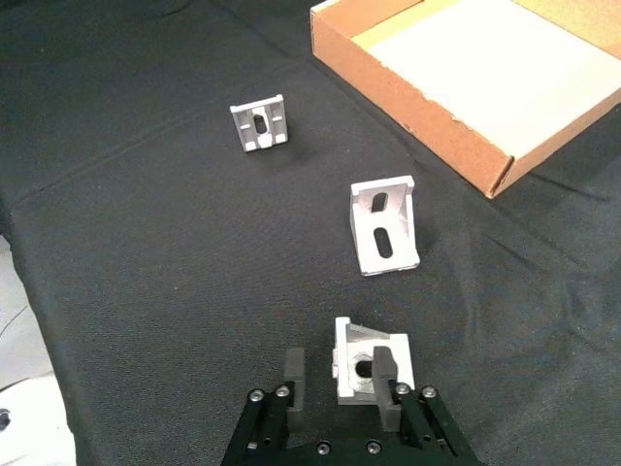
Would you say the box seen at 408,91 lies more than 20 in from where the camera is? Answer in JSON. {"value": false}
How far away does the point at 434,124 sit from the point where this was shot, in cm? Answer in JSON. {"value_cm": 25.9}
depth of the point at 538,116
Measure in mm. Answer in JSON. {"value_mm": 290}
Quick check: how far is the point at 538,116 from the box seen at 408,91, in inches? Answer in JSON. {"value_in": 4.4}
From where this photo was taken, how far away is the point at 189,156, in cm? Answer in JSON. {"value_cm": 28.4}
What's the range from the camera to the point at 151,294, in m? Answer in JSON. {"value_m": 0.232}
